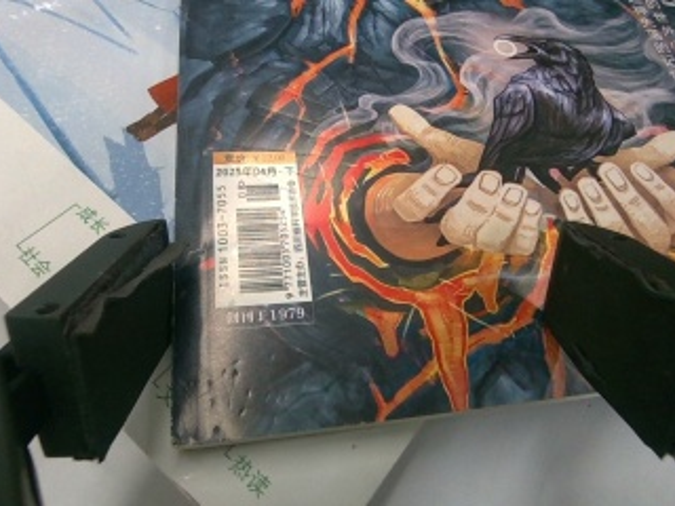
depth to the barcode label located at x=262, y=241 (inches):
3.7
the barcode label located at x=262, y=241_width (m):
0.018
